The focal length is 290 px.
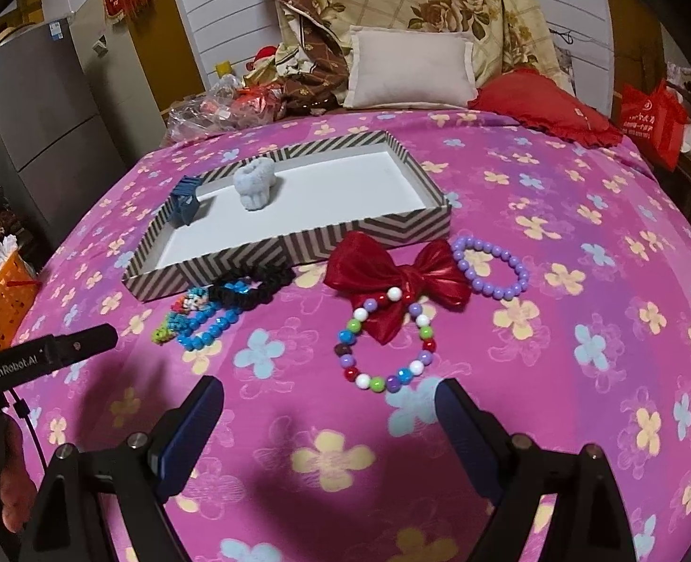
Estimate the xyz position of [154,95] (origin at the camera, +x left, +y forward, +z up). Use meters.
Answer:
(0.946, 1.010, 0.980)

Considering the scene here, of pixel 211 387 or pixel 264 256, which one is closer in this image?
pixel 211 387

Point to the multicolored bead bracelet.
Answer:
(387, 341)

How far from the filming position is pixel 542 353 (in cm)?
16.2

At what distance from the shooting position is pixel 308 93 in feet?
2.44

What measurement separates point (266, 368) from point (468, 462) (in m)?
0.15

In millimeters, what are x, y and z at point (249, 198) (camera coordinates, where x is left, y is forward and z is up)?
(114, 324, 100)

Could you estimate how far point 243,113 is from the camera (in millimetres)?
776

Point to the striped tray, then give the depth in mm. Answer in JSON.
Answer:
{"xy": [287, 250], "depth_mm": 239}

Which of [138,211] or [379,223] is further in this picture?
[138,211]

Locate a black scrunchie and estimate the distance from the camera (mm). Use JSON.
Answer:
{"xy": [256, 284], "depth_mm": 249}

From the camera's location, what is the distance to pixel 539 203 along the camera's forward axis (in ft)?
0.92

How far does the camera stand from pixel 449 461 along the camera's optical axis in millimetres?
130

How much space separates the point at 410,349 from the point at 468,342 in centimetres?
4.1

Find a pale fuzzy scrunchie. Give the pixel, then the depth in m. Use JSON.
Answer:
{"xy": [254, 186], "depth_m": 0.314}

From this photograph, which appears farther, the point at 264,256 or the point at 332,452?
the point at 264,256

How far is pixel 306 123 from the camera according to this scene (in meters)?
0.60

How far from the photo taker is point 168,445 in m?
0.06

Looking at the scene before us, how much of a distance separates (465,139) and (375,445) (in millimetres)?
480

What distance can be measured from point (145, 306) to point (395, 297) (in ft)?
0.84

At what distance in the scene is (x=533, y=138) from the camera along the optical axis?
43.1cm

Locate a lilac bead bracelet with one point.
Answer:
(491, 269)

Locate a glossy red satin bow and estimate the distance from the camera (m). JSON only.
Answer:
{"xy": [392, 273], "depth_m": 0.207}
